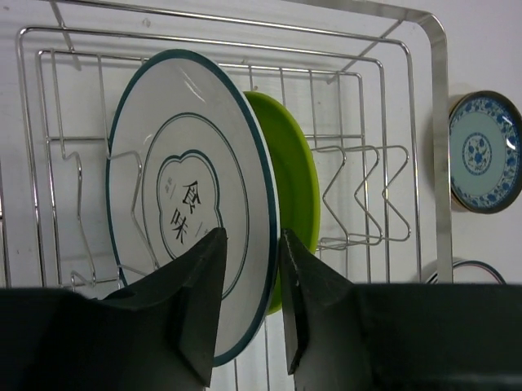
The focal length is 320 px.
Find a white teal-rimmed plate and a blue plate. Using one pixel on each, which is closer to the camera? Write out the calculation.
White teal-rimmed plate: pixel (191, 126), depth ≈ 16.7 cm
Blue plate: pixel (484, 120), depth ≈ 38.7 cm
Comparison: 16.7 < 38.7
Answer: white teal-rimmed plate
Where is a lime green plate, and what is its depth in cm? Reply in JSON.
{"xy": [290, 154], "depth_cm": 17.3}
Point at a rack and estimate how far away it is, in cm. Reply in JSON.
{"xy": [323, 81], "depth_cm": 32.3}
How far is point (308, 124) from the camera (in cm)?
31.6
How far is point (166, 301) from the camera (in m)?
0.062
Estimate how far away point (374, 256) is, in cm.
34.9
